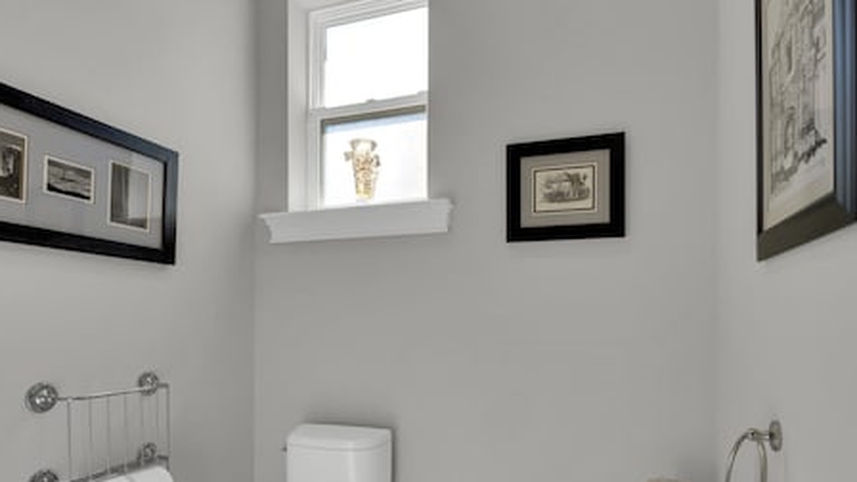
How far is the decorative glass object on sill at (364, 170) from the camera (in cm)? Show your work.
Edges: (358, 138), (369, 201)
Real size ≈ 25.6 cm
Size in the image = √((369 − 358)² + (201 − 138)²) = 64 px
Focal length ≈ 540 px
Distance = focal length × real size ÷ size in the image = 540 × 25.6 ÷ 64 = 216.0 cm
